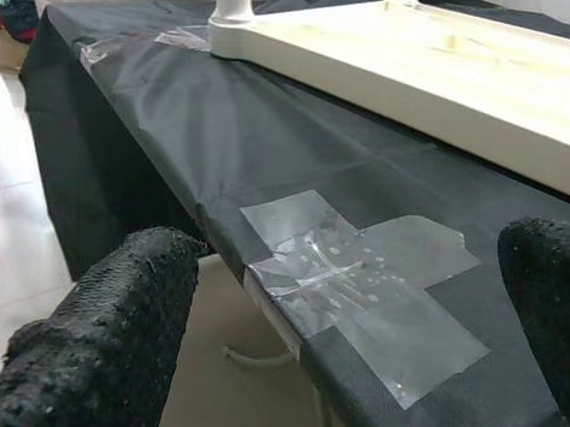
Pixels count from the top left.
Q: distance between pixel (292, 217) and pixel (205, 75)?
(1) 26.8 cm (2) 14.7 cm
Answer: (1) 26.8 cm
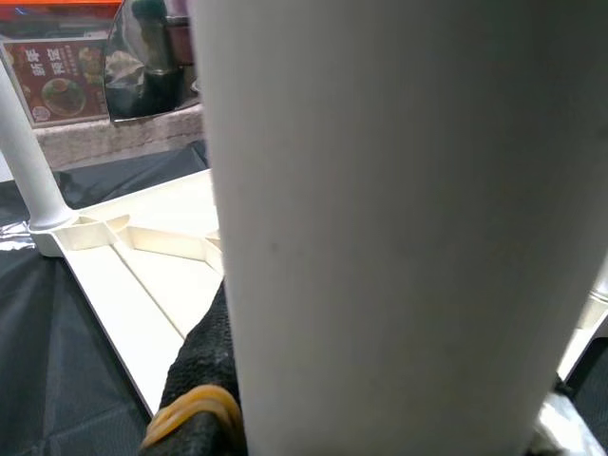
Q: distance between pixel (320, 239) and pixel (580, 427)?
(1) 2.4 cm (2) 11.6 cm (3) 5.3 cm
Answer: (3) 5.3 cm
